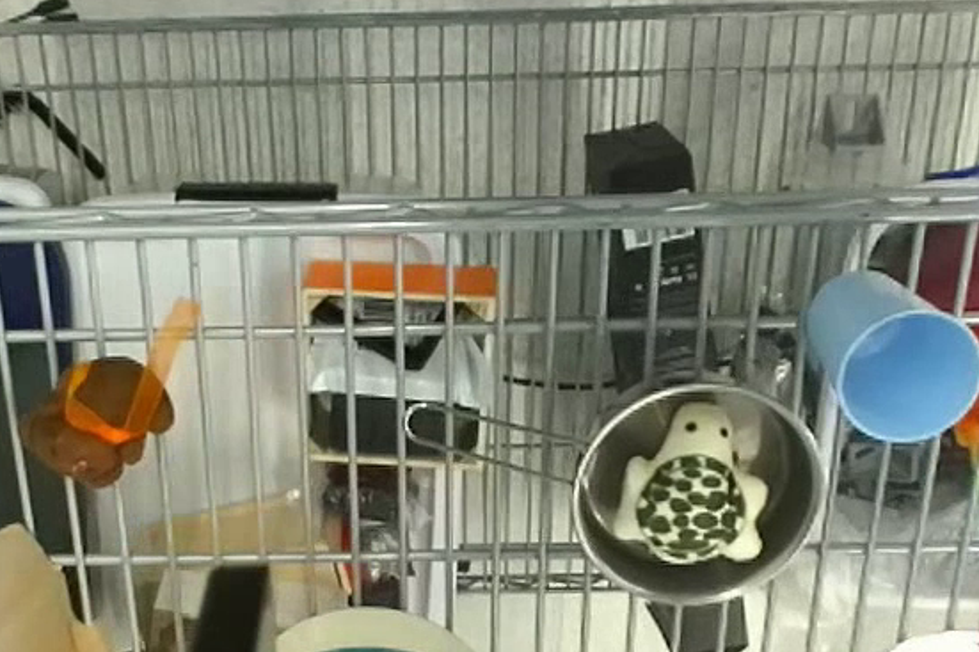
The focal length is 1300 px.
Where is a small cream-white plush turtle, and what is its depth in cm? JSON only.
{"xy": [693, 505], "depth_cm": 54.7}
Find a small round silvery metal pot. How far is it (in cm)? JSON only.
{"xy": [787, 498], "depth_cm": 55.4}
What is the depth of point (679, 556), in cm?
55.8
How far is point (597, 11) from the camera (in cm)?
111.7
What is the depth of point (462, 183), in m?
1.20
